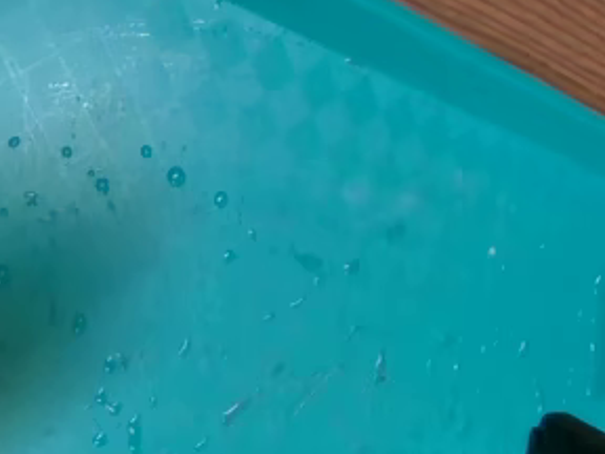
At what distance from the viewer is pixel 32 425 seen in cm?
17.3

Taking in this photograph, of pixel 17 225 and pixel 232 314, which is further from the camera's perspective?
pixel 232 314

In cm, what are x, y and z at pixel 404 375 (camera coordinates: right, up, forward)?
(3.5, -5.2, 25.3)

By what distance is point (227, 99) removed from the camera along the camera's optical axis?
191 mm

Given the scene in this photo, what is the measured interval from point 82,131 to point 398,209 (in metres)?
0.113

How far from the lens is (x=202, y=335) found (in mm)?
199

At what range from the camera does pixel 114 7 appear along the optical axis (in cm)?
16.6

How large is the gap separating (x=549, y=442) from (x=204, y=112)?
123 millimetres

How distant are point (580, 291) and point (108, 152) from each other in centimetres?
21.9

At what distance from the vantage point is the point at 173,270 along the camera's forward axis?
189mm

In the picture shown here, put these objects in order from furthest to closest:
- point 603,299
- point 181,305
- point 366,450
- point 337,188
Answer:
point 603,299 > point 366,450 > point 337,188 > point 181,305

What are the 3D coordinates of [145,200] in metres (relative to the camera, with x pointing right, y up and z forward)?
(-0.043, 0.007, 0.181)

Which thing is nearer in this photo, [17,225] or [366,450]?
[17,225]

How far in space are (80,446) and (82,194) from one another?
70mm

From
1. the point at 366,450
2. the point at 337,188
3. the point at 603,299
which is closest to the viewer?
the point at 337,188

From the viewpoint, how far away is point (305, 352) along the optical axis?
0.224 meters

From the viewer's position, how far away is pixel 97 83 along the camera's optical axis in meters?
0.167

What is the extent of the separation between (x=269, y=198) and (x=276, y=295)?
0.031m

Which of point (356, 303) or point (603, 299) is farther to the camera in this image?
point (603, 299)

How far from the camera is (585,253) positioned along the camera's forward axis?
30.4 centimetres

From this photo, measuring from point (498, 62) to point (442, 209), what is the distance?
53 mm

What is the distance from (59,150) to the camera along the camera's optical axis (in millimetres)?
164

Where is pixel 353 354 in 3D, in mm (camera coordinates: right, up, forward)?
(16, -43, 237)
